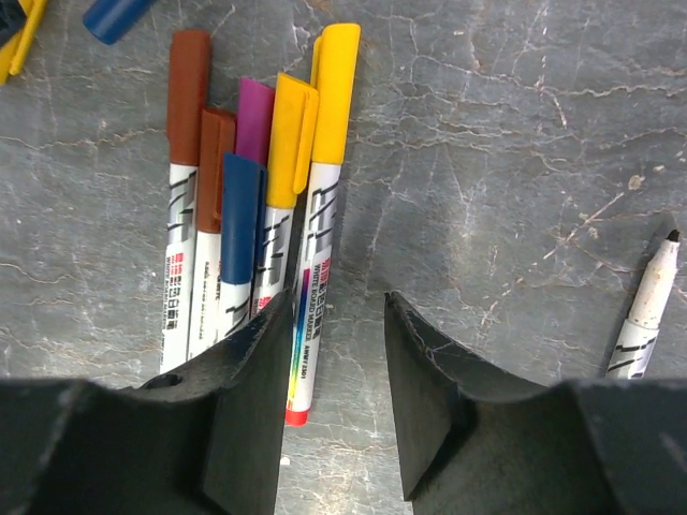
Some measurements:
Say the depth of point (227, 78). 14.1cm
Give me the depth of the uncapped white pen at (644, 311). 13.6cm
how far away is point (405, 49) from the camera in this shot 13.3cm
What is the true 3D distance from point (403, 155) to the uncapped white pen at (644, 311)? 9.5cm
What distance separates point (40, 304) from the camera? 17.2cm
